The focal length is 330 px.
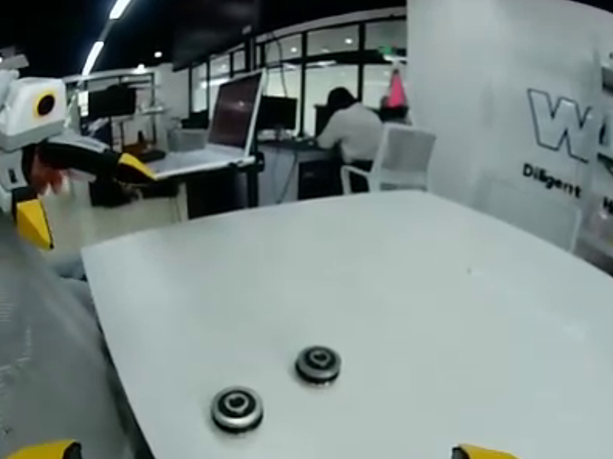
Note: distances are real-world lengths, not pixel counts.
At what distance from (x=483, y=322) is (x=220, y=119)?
0.862 meters

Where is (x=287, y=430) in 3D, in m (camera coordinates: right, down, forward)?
(-0.012, 0.161, 0.229)

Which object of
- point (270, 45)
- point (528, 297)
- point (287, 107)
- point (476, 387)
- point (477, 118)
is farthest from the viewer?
point (270, 45)

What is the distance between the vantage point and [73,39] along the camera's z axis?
2.805 metres

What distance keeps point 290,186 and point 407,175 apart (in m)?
0.784

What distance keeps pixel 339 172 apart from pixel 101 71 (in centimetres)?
423.8

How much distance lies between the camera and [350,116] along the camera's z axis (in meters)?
2.098

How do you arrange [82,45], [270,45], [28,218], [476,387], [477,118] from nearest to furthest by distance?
1. [28,218]
2. [476,387]
3. [477,118]
4. [82,45]
5. [270,45]

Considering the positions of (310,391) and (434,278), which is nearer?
(310,391)

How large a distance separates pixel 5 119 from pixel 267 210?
61.6 centimetres

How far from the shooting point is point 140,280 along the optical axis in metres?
0.428

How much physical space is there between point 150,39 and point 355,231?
4501 mm

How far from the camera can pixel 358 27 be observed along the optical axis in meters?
3.274

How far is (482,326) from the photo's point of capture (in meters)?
0.401

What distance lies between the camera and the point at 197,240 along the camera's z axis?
58.0 centimetres

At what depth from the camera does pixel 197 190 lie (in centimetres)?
248.4

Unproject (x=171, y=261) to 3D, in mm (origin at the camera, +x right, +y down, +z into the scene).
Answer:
(-214, 48, 489)

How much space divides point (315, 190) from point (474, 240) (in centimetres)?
162.3

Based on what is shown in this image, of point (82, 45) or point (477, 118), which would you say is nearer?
point (477, 118)

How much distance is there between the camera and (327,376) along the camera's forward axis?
27.6 cm

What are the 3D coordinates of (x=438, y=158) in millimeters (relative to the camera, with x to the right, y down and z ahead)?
(1067, -602, 2468)

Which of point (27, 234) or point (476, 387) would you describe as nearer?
point (27, 234)

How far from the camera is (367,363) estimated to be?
0.317m
